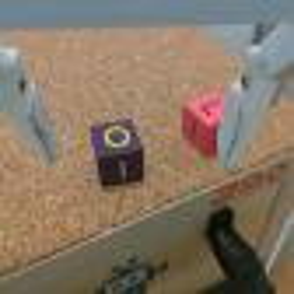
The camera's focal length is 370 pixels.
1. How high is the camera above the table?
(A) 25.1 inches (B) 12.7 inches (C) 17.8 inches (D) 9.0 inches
D
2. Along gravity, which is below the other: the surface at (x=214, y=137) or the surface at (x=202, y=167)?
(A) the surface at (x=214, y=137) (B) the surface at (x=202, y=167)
B
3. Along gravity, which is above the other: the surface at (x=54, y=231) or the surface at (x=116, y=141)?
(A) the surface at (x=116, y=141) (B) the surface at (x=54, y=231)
A
